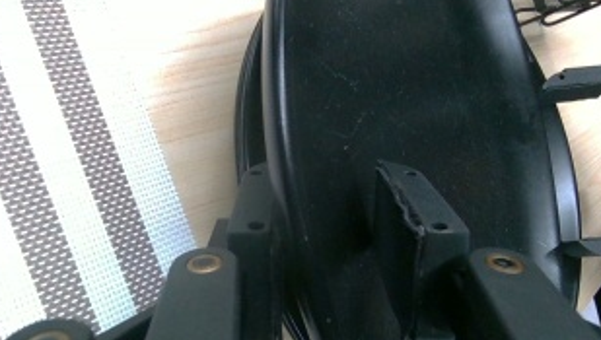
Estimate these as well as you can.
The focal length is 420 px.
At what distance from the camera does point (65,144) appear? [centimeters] 13 cm
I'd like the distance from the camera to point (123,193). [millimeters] 135 mm
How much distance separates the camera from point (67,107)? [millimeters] 129 mm
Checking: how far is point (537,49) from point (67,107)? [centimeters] 34 cm
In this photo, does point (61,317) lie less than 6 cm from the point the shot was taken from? no
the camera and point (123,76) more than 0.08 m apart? yes
